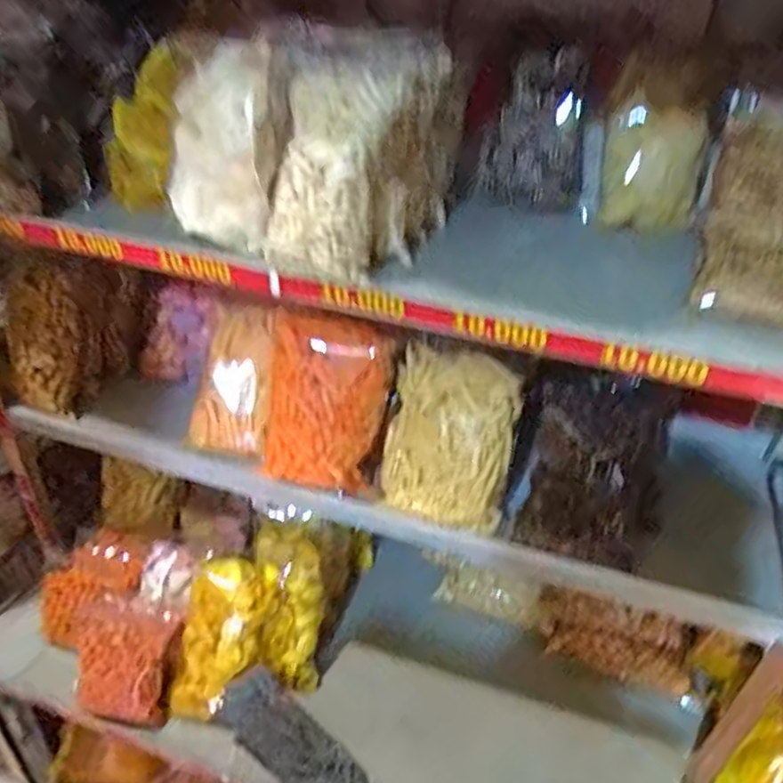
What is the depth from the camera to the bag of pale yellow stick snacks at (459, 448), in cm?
84.9
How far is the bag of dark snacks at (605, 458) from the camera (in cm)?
82.5
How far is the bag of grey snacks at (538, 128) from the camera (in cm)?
83.4
